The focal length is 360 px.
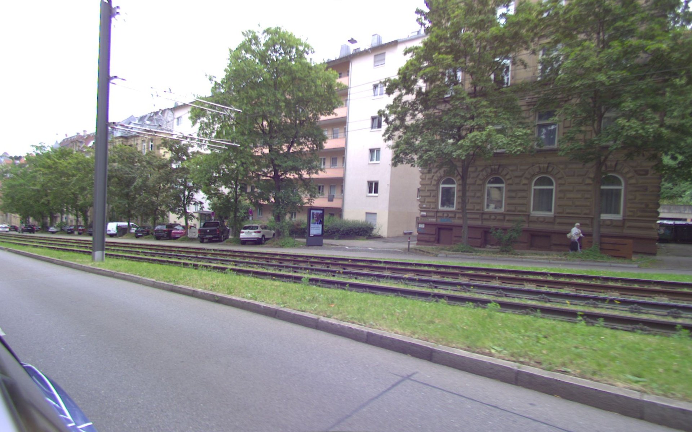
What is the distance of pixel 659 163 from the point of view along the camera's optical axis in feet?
47.8

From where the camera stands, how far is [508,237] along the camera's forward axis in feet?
56.3

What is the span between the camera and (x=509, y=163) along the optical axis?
21180mm

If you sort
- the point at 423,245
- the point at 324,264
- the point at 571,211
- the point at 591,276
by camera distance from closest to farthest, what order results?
the point at 591,276, the point at 324,264, the point at 571,211, the point at 423,245

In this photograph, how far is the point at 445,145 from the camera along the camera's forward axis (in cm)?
1825

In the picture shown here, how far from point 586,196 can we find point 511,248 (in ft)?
17.8

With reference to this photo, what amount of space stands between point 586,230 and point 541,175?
3630 millimetres

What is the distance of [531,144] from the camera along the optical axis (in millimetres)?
15900

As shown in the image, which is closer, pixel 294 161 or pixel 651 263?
pixel 651 263

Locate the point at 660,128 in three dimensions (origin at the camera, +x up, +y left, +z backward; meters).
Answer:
(2.76, -10.55, -11.86)

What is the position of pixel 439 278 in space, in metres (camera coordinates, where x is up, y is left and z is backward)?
(-1.64, -2.61, -9.46)

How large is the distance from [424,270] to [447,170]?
9679 mm

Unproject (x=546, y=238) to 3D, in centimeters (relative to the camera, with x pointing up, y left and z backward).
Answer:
(-131, -1155, -2014)

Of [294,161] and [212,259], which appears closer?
[212,259]

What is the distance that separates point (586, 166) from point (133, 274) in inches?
826

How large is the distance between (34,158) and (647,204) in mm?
81962

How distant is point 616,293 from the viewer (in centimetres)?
732

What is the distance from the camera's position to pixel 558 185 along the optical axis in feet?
64.4

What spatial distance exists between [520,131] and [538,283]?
922 cm

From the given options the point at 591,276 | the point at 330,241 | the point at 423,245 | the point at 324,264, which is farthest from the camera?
the point at 330,241

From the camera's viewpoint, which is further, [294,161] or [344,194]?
[344,194]

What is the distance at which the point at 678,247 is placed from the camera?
21.7 metres

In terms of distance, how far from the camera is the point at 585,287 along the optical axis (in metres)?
7.73
